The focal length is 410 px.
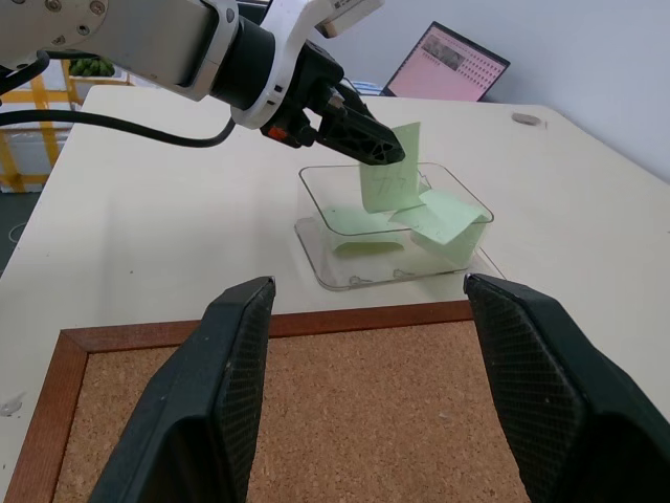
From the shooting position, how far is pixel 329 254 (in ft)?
1.140

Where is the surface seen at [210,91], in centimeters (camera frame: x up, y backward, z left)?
(9.4, -24.0, 6.9)

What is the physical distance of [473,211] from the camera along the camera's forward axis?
33.2 centimetres

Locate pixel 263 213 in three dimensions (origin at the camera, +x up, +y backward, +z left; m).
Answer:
(0.036, -0.385, 0.062)

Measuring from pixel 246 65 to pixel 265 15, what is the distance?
4.5 cm

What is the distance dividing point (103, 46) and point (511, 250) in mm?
358

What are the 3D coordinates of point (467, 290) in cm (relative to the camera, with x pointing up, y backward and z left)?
(-1.0, -10.5, -3.5)

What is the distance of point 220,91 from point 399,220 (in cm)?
17.3

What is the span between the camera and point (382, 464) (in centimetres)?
20.8

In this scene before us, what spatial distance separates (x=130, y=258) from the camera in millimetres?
318

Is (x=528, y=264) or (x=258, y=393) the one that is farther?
(x=528, y=264)

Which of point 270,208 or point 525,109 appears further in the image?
point 525,109

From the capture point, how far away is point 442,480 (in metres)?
0.207

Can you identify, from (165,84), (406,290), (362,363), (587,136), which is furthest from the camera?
(587,136)

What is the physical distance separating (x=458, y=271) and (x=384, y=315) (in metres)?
0.098

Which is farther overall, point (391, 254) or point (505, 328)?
point (391, 254)

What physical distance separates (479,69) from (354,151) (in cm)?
79.6

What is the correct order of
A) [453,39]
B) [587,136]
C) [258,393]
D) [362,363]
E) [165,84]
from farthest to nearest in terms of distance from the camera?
[453,39]
[587,136]
[362,363]
[165,84]
[258,393]

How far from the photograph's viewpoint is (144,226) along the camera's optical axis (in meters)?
0.350

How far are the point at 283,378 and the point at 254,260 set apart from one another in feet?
0.400

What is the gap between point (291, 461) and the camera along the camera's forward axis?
7.98 inches

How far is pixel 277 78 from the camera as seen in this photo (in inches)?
9.05

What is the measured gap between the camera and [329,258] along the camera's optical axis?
1.125 feet
